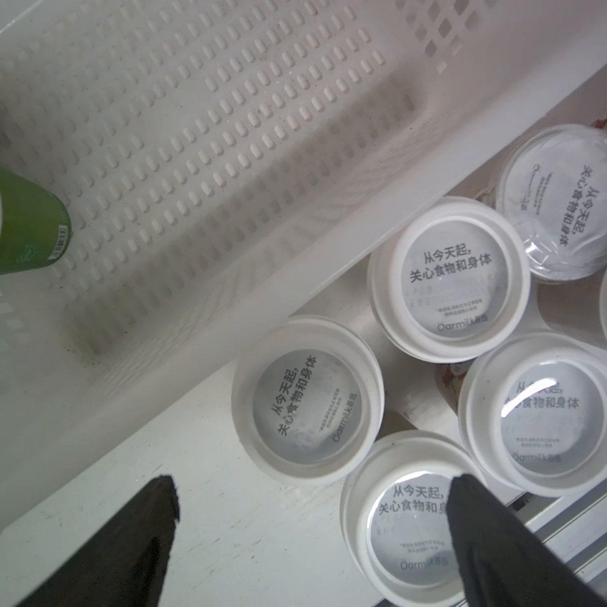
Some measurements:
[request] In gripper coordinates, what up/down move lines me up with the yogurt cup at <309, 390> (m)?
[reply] Down by 0.020 metres.
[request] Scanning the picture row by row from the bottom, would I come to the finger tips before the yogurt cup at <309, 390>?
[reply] Yes.
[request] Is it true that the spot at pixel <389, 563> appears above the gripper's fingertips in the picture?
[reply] No.
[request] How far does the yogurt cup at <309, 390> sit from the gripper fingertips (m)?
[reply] 0.066 metres.
